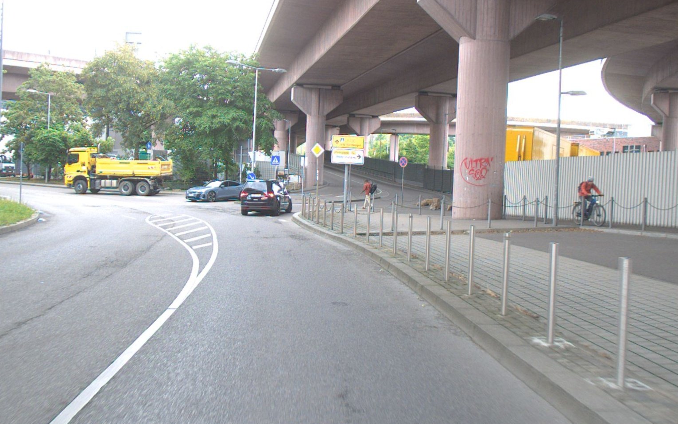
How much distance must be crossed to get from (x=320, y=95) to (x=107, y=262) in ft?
204

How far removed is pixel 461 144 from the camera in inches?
1130

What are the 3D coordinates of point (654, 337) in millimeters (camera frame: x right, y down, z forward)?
(3246, 1231, 7532)

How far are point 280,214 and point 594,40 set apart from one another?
77.2 ft

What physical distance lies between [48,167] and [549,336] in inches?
2686

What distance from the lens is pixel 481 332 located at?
767 centimetres

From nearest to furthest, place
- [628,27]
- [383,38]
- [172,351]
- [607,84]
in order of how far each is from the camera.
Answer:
1. [172,351]
2. [628,27]
3. [383,38]
4. [607,84]

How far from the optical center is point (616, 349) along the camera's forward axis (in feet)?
23.1

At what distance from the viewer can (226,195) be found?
1892 inches

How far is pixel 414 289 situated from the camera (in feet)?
37.9

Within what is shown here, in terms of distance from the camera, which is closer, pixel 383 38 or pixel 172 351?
pixel 172 351

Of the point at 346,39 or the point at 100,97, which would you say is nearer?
the point at 346,39

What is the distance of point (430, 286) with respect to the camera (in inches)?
420

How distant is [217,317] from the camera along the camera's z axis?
27.7 ft

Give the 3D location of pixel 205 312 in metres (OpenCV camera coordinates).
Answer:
(-1.65, 1.18, 8.85)

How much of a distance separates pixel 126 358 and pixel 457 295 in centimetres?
478

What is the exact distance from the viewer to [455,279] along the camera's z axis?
37.5ft

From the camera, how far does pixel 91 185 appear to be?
175ft

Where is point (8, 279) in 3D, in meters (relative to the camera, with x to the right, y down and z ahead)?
(-5.31, 1.04, 11.35)

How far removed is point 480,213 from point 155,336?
73.1ft

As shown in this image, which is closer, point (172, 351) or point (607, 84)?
point (172, 351)

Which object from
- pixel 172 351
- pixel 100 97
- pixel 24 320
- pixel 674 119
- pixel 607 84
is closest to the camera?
pixel 172 351

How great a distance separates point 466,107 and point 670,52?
37.1 m
